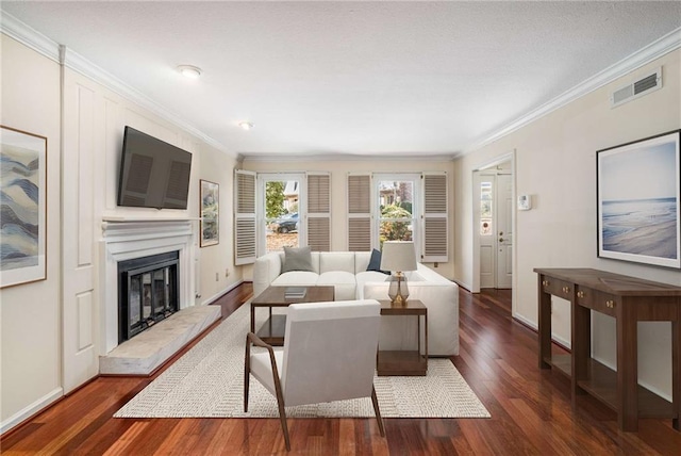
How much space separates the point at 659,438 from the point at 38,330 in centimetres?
388

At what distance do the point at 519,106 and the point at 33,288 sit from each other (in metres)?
4.52

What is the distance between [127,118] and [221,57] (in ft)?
4.41

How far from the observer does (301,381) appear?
2104 mm

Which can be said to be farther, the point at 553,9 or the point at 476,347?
the point at 476,347

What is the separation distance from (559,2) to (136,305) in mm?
4093

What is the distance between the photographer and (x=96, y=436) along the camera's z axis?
2.17m

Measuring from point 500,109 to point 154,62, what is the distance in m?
3.41

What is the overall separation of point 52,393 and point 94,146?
6.05 feet

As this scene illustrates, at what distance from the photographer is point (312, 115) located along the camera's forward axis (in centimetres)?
429

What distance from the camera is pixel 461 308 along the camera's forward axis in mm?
5211

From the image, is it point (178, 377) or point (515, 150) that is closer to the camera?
point (178, 377)

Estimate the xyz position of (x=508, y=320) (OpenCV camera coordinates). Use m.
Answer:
(2.09, 1.15, 4.61)

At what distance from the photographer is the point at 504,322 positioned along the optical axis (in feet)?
14.8

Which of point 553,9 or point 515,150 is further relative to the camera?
point 515,150

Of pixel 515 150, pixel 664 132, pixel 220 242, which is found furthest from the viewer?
pixel 220 242

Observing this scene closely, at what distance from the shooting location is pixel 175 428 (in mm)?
2238

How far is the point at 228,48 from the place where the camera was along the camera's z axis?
2594mm

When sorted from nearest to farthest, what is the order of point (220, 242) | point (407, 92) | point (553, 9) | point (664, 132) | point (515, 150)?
1. point (553, 9)
2. point (664, 132)
3. point (407, 92)
4. point (515, 150)
5. point (220, 242)

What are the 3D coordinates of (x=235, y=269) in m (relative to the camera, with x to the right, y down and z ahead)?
(-1.91, 0.75, 6.74)

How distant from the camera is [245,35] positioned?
7.93ft

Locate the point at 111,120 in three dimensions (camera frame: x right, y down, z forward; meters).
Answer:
(-1.99, -0.93, 3.20)

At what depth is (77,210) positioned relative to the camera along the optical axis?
2.78 m
